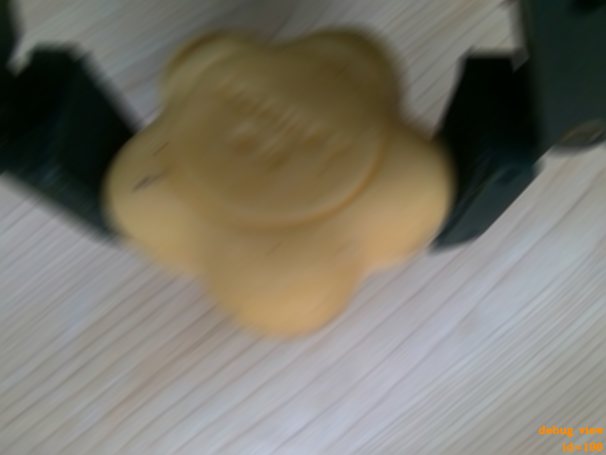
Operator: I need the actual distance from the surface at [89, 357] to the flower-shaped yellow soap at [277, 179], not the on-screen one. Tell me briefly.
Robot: Somewhere around 105mm.
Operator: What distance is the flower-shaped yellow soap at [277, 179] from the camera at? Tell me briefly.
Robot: Close to 58mm.
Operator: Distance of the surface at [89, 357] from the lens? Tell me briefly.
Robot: 130mm.
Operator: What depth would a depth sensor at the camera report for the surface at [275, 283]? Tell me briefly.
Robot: 55mm from the camera.
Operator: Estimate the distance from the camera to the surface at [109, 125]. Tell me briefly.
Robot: 77mm from the camera.
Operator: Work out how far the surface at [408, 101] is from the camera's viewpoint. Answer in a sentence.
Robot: It's about 136mm away.
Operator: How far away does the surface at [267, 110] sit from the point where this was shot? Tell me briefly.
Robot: Looks like 63mm.
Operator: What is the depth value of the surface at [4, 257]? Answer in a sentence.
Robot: The depth is 137mm.
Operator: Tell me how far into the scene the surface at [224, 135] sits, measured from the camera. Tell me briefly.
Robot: Approximately 62mm.
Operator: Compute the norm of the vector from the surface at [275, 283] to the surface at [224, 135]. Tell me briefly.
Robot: Around 23mm.
